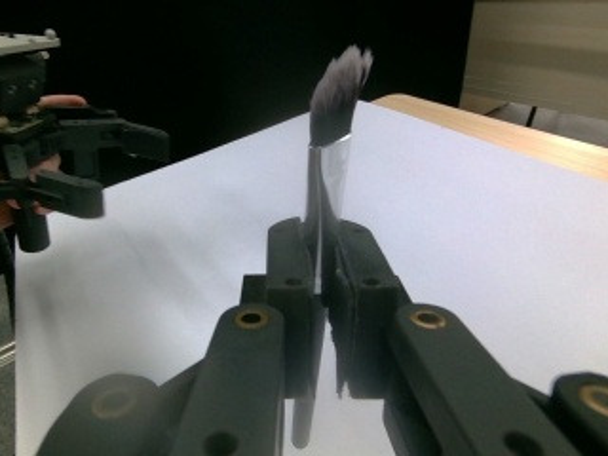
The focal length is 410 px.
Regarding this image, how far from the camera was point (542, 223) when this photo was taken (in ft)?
1.142

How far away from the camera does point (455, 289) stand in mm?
303

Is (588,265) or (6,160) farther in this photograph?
(588,265)

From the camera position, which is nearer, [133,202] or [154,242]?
[154,242]

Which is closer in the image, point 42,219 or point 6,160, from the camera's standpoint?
point 6,160

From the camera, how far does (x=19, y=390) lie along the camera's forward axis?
27.8 cm

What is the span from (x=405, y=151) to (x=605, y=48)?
3.956 ft

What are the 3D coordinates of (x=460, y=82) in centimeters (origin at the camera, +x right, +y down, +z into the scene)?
(50.1, -46.6, 134.7)

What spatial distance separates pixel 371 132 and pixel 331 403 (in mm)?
376

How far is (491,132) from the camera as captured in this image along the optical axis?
53.8 centimetres

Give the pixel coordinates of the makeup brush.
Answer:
(333, 143)

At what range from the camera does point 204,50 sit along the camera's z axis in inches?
33.67

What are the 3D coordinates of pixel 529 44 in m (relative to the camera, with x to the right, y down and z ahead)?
(0.770, -0.629, 1.448)

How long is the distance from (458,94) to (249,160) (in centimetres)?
107.9

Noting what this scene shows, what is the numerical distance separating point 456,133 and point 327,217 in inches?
18.22

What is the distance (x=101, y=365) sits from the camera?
0.286 meters

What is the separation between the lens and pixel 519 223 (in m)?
0.352

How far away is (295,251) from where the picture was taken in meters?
0.080
